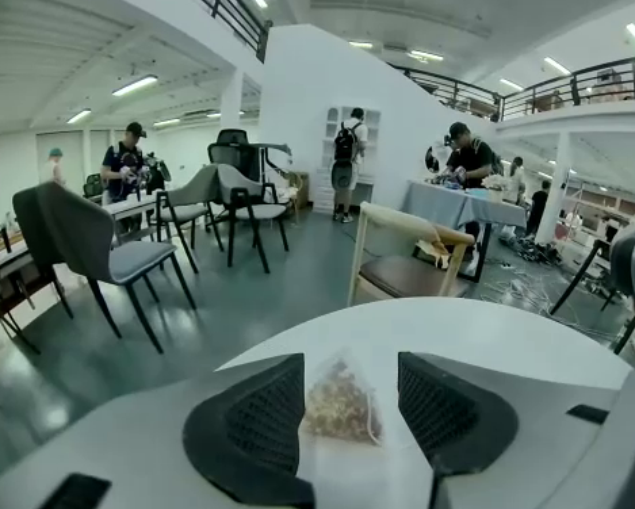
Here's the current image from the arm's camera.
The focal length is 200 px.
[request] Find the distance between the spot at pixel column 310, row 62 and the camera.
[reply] Approximately 3.04 metres.
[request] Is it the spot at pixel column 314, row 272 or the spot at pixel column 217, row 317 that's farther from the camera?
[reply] The spot at pixel column 314, row 272.
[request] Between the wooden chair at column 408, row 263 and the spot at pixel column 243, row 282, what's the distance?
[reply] Approximately 1.17 metres.
